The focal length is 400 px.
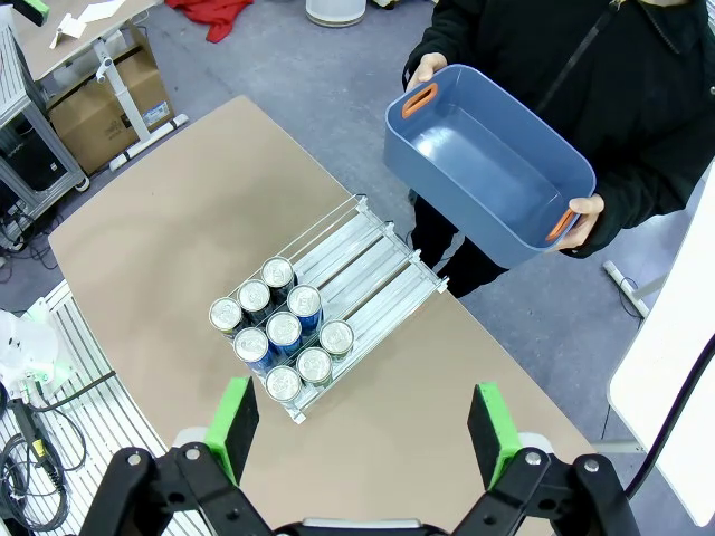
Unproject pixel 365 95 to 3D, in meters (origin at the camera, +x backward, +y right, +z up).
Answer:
(-2.059, 0.060, 1.010)

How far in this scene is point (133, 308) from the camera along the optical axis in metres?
0.709

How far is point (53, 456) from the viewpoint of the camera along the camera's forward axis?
68.3 centimetres

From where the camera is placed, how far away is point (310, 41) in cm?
216.9

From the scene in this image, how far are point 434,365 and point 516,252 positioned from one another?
0.311m

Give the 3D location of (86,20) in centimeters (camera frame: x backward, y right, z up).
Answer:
(-109.8, -107.2, 103.2)

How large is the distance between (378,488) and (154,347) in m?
0.483

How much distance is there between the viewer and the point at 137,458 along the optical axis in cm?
8.7

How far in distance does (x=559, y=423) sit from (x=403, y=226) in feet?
4.167

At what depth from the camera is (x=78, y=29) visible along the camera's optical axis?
1058 mm

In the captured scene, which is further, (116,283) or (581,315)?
(581,315)

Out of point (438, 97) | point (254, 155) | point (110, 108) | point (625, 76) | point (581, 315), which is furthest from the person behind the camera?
point (581, 315)

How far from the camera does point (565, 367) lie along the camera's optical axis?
66.02 inches

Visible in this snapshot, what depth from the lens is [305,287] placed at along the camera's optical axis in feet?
1.977

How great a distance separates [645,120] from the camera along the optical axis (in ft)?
1.500

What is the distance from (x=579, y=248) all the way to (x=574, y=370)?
4.643 feet

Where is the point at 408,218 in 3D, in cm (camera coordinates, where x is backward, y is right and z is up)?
(-184.4, 24.8, 28.2)

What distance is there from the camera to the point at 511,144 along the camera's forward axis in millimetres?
586

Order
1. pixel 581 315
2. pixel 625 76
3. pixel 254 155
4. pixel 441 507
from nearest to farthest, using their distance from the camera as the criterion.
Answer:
1. pixel 625 76
2. pixel 441 507
3. pixel 254 155
4. pixel 581 315

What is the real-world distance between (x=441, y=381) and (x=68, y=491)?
2.911ft

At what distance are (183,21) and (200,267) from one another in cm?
248.5

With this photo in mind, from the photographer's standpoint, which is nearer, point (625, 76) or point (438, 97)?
point (625, 76)
